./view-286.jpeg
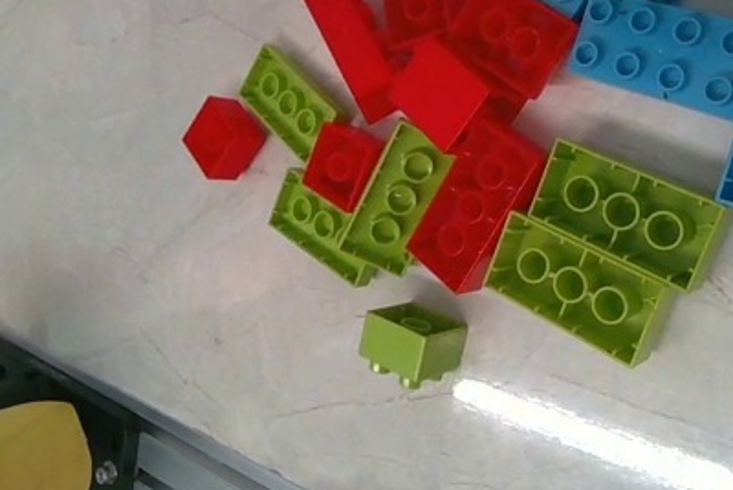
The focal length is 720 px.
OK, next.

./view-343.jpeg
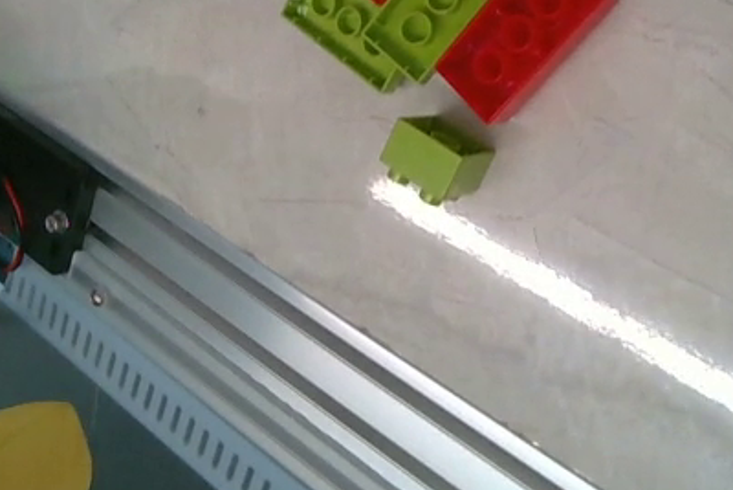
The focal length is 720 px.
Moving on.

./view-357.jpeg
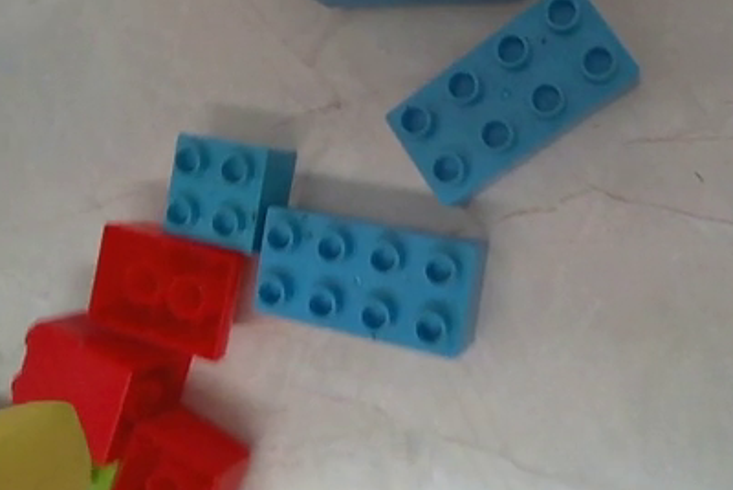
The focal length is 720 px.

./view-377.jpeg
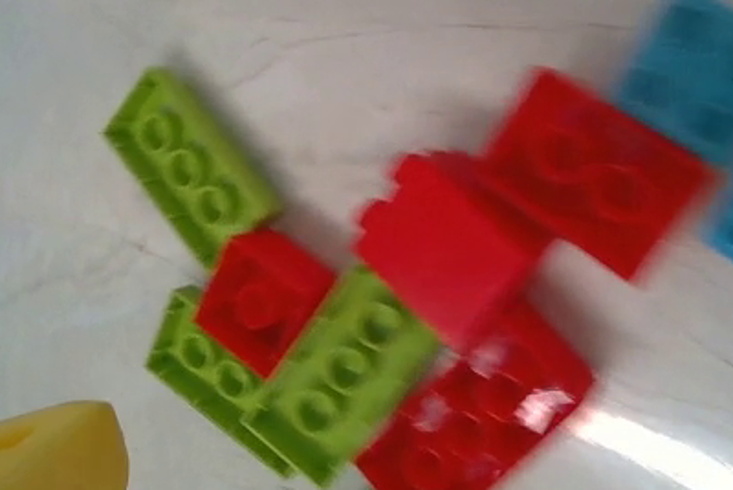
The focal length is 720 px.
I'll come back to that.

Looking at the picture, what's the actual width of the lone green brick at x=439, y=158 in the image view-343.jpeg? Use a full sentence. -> The lone green brick at x=439, y=158 in the image view-343.jpeg measures 41 mm across.
